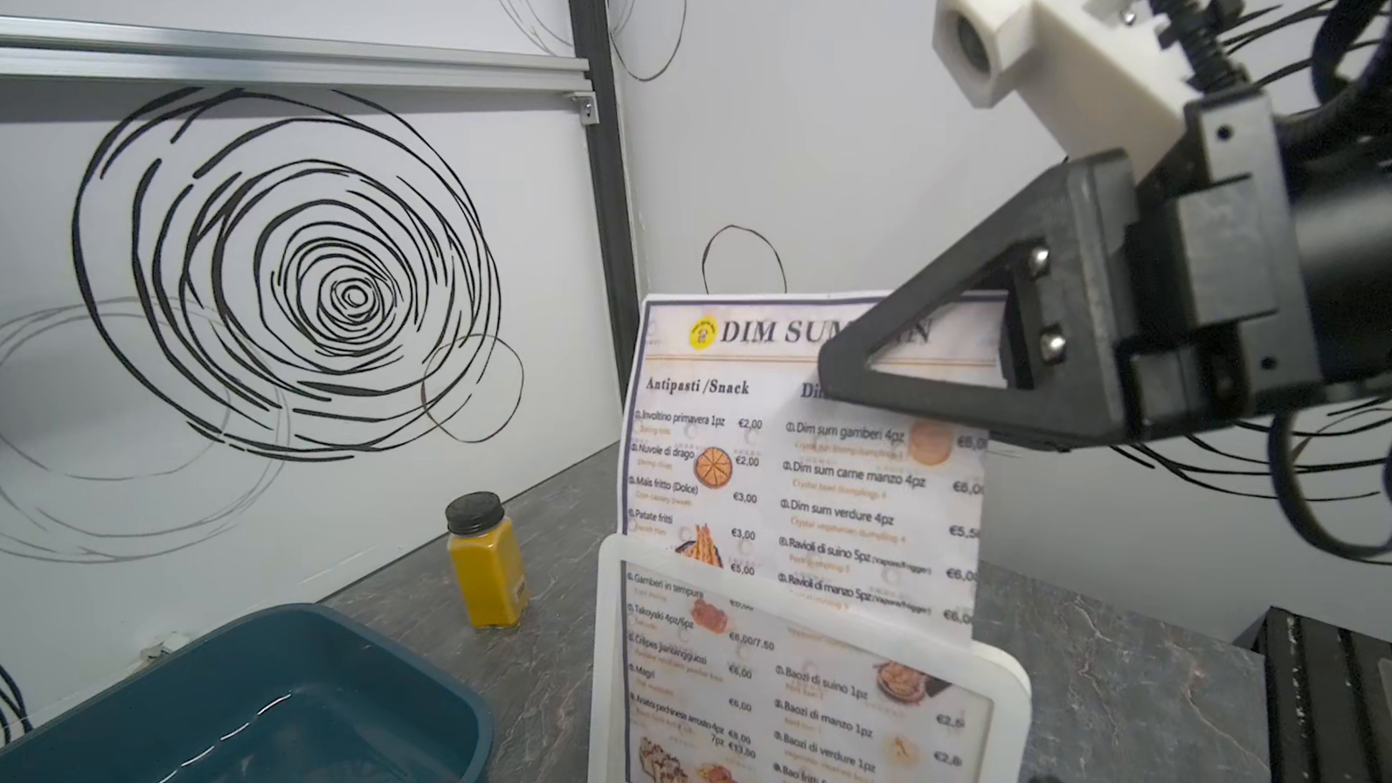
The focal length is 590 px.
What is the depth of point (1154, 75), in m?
0.14
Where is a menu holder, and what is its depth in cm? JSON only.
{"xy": [805, 759], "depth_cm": 21.0}
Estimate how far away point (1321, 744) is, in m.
0.38
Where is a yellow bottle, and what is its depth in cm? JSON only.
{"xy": [484, 551], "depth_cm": 47.2}
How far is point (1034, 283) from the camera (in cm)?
15.2
